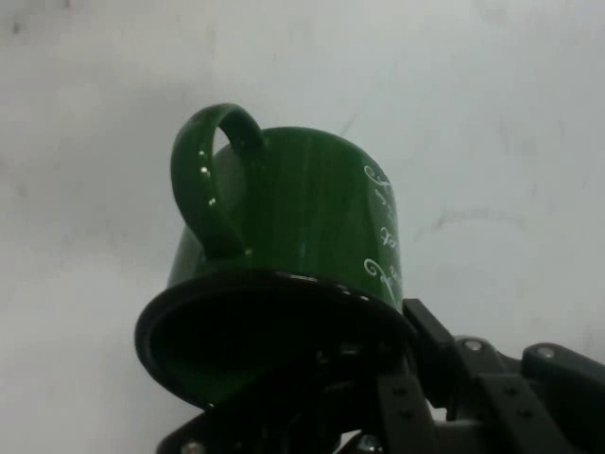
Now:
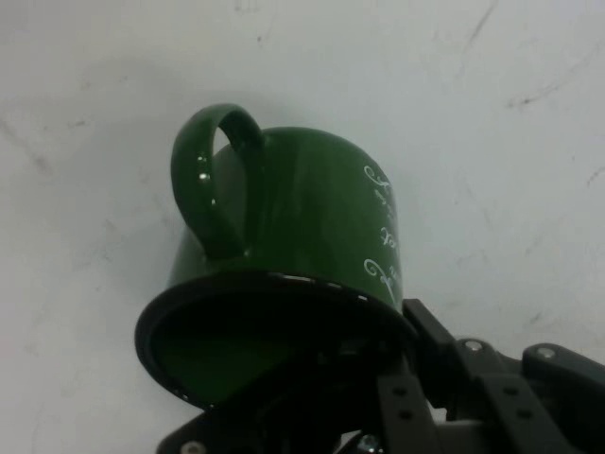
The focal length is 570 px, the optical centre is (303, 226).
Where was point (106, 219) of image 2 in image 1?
[68, 232]
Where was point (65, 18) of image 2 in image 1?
[60, 84]
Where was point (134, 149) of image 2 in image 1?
[98, 181]
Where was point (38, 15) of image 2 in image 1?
[40, 80]
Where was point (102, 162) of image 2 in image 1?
[72, 188]
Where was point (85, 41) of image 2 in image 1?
[73, 101]
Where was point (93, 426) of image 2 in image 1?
[32, 400]
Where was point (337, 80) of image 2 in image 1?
hidden
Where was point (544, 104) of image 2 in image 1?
[390, 175]
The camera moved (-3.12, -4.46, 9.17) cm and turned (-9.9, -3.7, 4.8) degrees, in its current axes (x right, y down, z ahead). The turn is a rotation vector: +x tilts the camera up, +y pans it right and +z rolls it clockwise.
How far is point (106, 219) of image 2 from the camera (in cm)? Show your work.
In image 1: (68, 232)
Lens distortion: small
Corrected for the turn = (68, 232) rotated by (9.9, 3.7, -4.8) degrees = (105, 152)
Parallax in y = 152 − 219 = -67 px
Pixels from centre = 152 − 226 = -74 px
Depth = (focal length × move down − pixels from centre × move ahead) ÷ parallax = (570 × (-4.46) − (-74) × 9.17) ÷ (-67) = (-2542.2 − (-678.58)) ÷ (-67) = -1863.62 ÷ (-67) = 27.8 cm
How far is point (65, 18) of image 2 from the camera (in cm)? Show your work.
In image 1: (60, 84)
Lens distortion: small
Corrected for the turn = (60, 84) rotated by (9.9, 3.7, -4.8) degrees = (75, 0)
Parallax in y = 0 − 18 = -18 px
Pixels from centre = 0 − 226 = -226 px
Depth = (focal length × move down − pixels from centre × move ahead) ÷ parallax = (570 × (-4.46) − (-226) × 9.17) ÷ (-18) = (-2542.2 − (-2072.42)) ÷ (-18) = -469.78 ÷ (-18) = 26.1 cm
